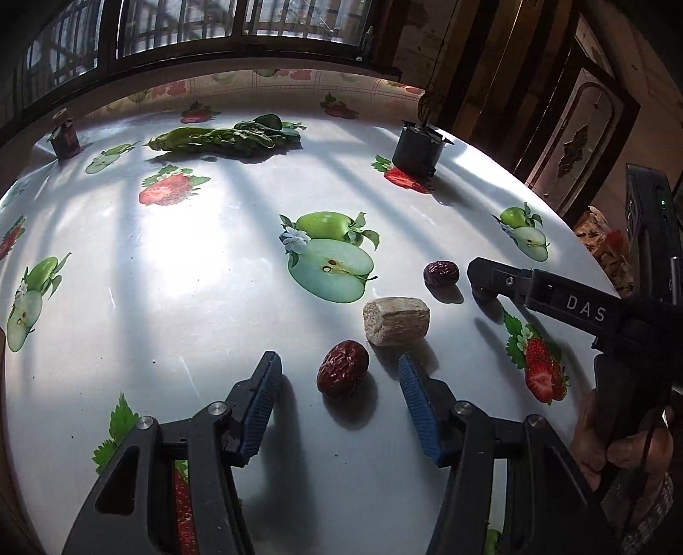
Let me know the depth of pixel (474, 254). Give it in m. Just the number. 0.225
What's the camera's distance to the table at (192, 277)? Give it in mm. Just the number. 146
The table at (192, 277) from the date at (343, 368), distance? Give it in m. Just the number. 0.108
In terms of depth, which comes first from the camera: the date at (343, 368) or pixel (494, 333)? date at (343, 368)
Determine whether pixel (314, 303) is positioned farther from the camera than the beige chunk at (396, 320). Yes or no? yes
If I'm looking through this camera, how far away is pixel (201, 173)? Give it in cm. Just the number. 22.1
